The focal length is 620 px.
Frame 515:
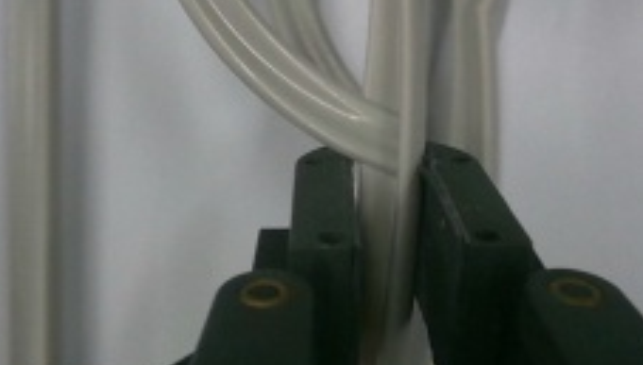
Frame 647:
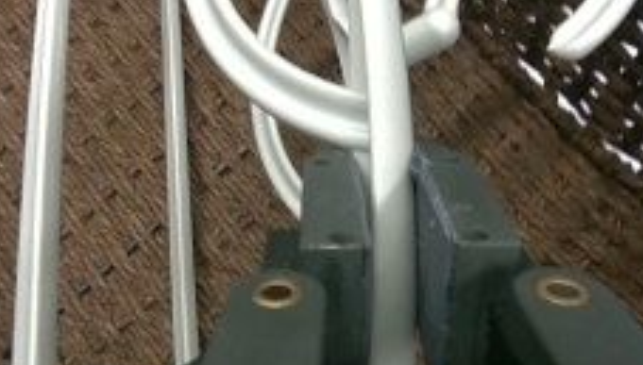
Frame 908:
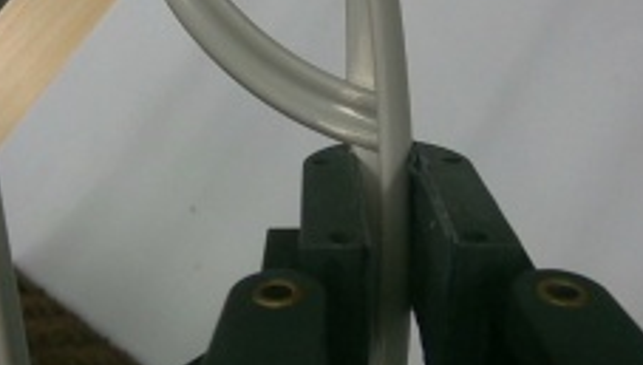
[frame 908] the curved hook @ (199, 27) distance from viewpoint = 0.09 meters
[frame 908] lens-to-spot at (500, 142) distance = 0.34 meters
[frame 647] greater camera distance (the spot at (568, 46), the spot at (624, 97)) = the spot at (624, 97)
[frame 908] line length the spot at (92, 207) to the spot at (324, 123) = 0.32 meters
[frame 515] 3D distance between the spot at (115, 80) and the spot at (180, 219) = 0.04 meters
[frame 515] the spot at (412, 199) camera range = 0.10 meters
